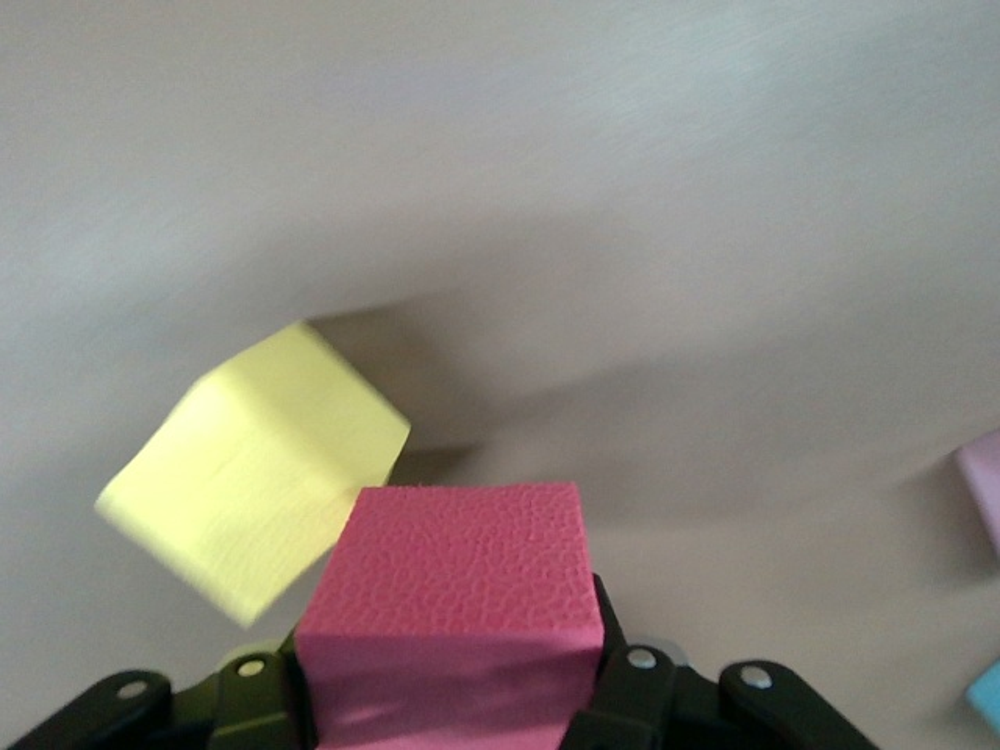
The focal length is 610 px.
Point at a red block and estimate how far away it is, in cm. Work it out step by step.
Location: (449, 632)
Edges: (303, 617), (599, 617)
Apparent size = 599 - 303 = 296 px
Real size: about 5.9 cm
Depth = focal length * real size / apparent size = 610 * 5.9 / 296 = 12.2 cm
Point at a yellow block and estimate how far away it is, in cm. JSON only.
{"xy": [241, 491], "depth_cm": 18.0}
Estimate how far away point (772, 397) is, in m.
0.23
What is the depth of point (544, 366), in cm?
22.6
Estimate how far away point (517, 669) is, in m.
0.12
